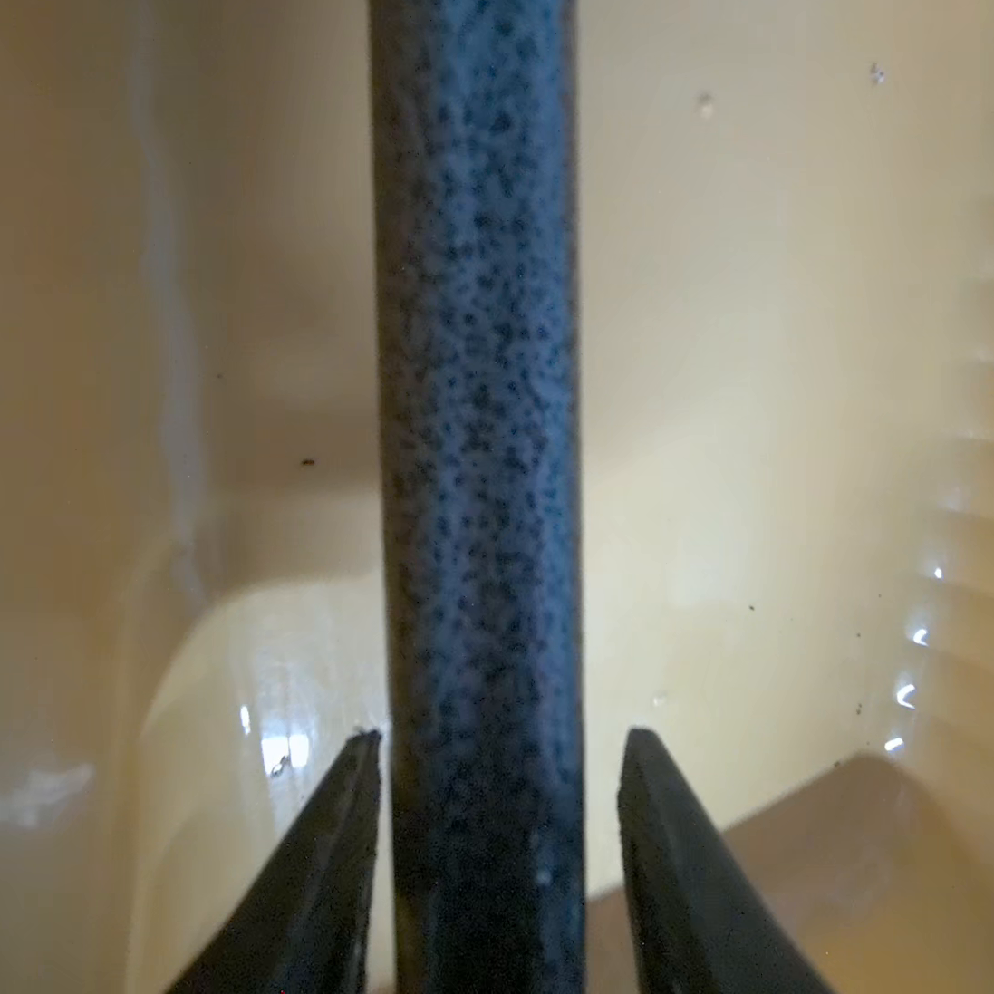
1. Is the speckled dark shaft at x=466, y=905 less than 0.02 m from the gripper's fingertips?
nope
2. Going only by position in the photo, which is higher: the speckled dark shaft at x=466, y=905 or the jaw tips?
the jaw tips
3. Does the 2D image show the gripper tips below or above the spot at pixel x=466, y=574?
below
